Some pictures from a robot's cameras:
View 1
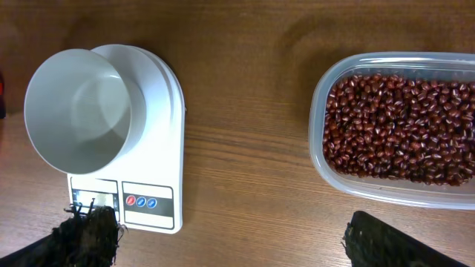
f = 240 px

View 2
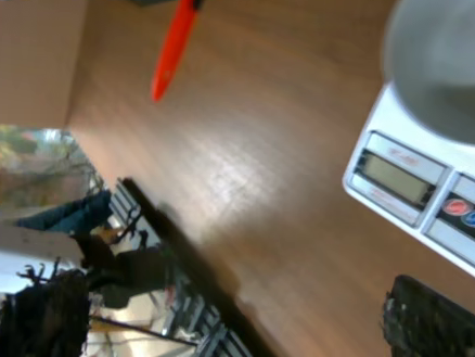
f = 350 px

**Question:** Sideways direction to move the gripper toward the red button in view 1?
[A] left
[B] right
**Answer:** A

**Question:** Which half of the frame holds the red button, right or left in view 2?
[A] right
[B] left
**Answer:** A

